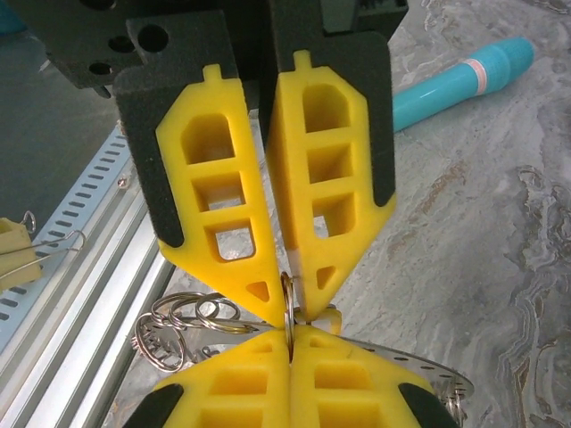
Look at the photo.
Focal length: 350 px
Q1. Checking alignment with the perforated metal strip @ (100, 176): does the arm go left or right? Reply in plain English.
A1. Horizontally, the perforated metal strip @ (100, 176) is offset from the gripper to the left.

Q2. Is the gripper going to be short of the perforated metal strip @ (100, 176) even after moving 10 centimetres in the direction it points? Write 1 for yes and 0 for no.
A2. 1

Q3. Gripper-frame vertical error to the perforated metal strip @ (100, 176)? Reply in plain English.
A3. The up/down move of the end effector in its own frame that lines it up with the perforated metal strip @ (100, 176) is 4.1 centimetres down.

